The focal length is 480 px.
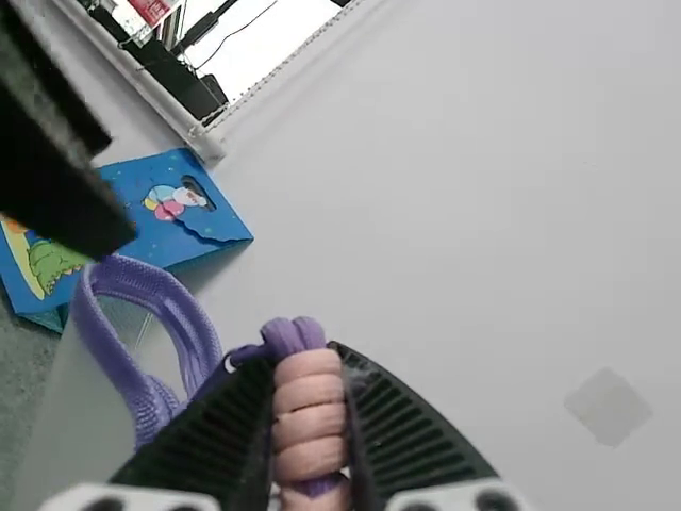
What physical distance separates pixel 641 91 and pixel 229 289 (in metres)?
0.561

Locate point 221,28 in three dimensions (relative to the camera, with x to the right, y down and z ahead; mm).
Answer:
(-254, -448, 946)

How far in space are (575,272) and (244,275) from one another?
0.383 meters

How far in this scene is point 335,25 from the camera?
720 millimetres

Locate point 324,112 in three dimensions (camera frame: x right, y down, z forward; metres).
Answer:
(-0.038, -0.200, 0.669)

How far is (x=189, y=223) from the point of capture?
0.593 meters

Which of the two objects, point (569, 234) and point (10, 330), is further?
point (569, 234)

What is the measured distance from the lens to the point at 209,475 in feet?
0.260

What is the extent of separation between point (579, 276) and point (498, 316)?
0.315 feet

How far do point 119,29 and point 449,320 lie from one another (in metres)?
0.735

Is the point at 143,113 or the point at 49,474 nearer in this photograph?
the point at 49,474

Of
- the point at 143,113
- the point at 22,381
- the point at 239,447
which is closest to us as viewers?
the point at 239,447

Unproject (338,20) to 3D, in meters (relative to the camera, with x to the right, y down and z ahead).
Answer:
(-0.019, -0.353, 0.722)

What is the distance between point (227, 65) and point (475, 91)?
528 millimetres

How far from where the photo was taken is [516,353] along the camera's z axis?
0.497 metres

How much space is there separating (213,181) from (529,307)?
0.436m

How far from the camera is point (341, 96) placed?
674 millimetres

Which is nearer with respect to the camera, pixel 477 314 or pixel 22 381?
pixel 22 381

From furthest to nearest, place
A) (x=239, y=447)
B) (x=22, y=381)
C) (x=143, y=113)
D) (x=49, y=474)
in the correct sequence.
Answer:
(x=143, y=113) → (x=22, y=381) → (x=49, y=474) → (x=239, y=447)

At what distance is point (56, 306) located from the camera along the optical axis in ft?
1.592

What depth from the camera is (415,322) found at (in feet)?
1.748

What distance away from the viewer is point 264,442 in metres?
0.093

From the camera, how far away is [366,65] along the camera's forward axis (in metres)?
0.685
